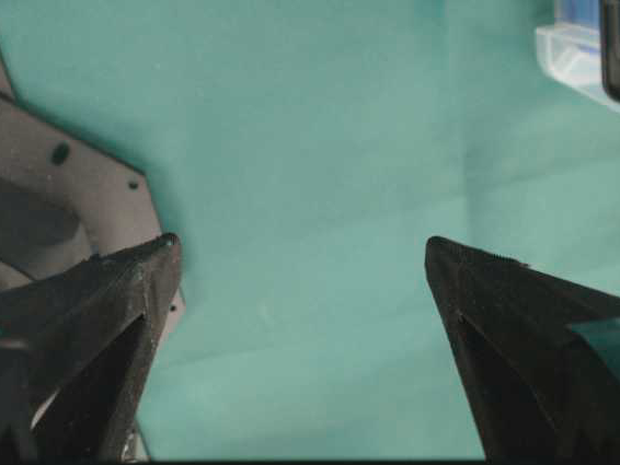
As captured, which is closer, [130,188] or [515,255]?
[130,188]

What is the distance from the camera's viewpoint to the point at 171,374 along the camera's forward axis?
1.484 feet

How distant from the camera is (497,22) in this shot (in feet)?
1.279

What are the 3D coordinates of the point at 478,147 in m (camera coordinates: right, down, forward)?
(0.101, -0.051, 0.419)

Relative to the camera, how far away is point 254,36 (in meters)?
0.369

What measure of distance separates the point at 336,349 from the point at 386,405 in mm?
62

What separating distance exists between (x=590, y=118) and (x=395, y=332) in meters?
0.181

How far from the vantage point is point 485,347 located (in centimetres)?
13.9

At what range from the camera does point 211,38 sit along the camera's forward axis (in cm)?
36.6

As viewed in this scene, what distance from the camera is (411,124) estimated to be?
0.405 metres

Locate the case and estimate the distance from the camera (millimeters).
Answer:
(604, 54), 308 millimeters

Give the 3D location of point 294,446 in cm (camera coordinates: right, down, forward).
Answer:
(-1.1, 15.1, 49.3)

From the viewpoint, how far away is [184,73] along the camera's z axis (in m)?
0.371

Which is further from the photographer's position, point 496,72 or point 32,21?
point 496,72

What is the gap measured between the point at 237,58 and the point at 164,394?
225 mm

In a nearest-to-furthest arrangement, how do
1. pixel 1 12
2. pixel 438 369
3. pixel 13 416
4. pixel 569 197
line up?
1. pixel 13 416
2. pixel 1 12
3. pixel 569 197
4. pixel 438 369

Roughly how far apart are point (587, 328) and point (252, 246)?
0.330 meters

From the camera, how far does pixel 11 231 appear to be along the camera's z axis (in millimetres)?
373
